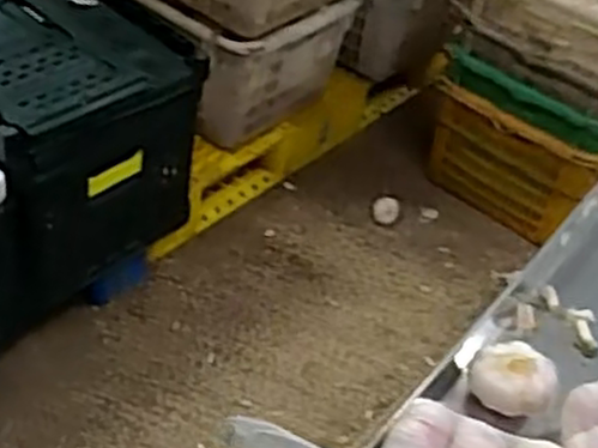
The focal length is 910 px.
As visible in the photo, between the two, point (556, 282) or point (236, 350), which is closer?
point (556, 282)

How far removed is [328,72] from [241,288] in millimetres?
552

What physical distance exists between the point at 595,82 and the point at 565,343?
3.821 feet

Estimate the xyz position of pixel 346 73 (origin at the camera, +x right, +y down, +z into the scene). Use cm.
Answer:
(11.4, -36.8, 224.6)

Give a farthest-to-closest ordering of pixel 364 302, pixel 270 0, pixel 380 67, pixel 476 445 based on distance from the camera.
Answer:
pixel 380 67 → pixel 364 302 → pixel 270 0 → pixel 476 445

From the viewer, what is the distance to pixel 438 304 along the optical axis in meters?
1.921

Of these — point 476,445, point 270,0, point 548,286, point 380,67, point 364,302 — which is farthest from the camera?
point 380,67

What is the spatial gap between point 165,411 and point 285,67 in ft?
2.484

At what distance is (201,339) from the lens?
1813mm

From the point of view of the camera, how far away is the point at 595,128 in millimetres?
1854

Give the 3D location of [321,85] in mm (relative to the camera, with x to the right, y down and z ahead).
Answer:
(50, -322, 2132)

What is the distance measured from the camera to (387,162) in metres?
2.221

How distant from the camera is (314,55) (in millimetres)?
2014

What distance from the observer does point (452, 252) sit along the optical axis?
2.058 metres

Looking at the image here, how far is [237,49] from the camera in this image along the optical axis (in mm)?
1749

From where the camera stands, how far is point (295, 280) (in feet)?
6.389

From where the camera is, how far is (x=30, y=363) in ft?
5.472

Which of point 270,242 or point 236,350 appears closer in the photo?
point 236,350

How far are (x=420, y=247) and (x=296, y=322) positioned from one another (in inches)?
14.30

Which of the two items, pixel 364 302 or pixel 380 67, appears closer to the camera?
pixel 364 302

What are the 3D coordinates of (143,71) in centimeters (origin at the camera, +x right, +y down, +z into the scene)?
(-25.1, -24.5, 144.7)

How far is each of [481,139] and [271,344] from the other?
25.84 inches

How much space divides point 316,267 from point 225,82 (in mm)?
450
